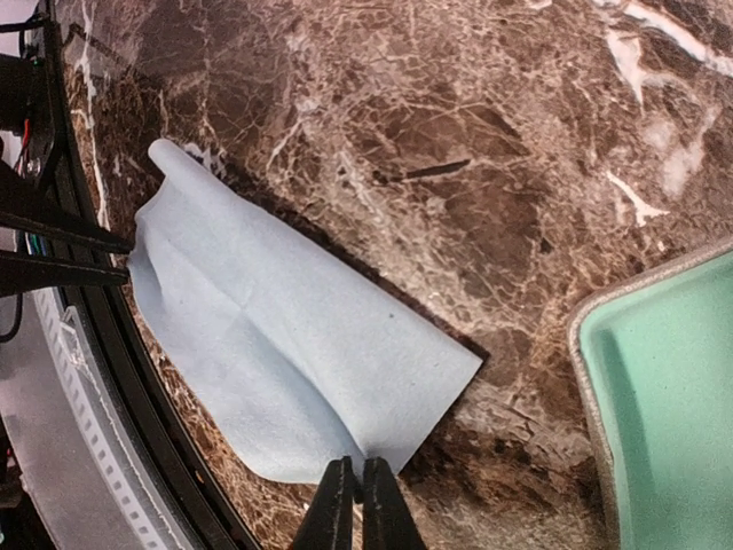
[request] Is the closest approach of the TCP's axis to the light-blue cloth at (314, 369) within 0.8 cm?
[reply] No.
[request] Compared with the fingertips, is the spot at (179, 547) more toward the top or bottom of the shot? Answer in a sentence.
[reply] The spot at (179, 547) is nearer the bottom of the shot than the fingertips.
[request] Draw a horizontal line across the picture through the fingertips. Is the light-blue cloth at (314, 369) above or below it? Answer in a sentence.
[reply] The light-blue cloth at (314, 369) appears above the fingertips in the picture.
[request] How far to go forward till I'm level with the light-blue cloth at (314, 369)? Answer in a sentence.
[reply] The gripper's remaining advance to be level with the light-blue cloth at (314, 369) is 3 cm.
